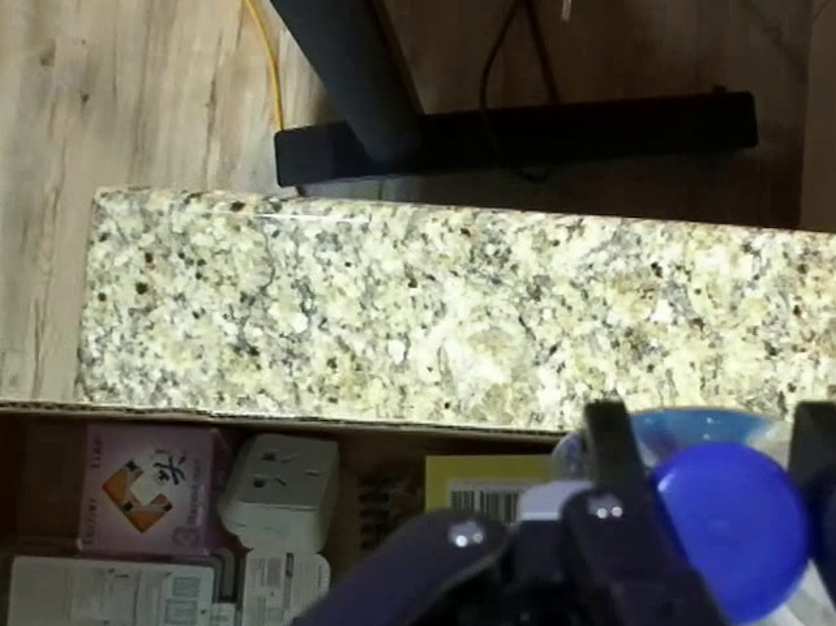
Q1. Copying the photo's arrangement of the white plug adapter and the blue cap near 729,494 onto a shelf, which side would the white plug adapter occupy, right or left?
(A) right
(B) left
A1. (B) left

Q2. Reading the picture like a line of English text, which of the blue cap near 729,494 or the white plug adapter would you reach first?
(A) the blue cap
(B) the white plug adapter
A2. (B) the white plug adapter

